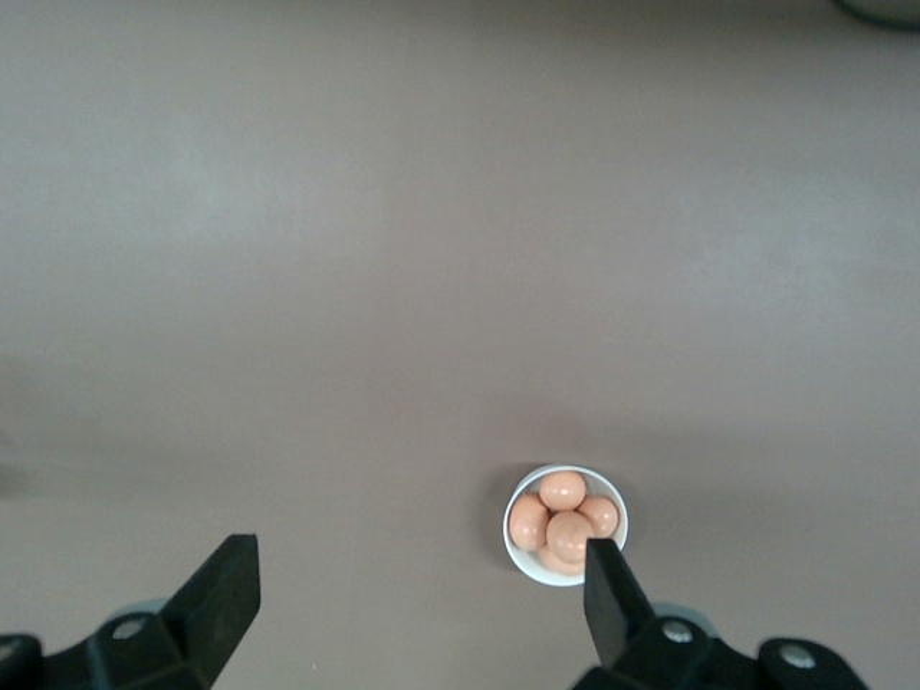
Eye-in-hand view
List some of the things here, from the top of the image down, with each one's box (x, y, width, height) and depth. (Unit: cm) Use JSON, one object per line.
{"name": "white bowl", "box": [503, 464, 125, 122], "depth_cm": 53.1}
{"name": "brown egg", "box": [539, 470, 47, 40], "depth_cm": 51.8}
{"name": "brown egg", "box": [509, 493, 40, 58], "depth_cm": 52.3}
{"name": "brown egg", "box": [578, 496, 42, 42], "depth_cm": 52.5}
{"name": "brown egg", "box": [538, 546, 47, 29], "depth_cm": 52.2}

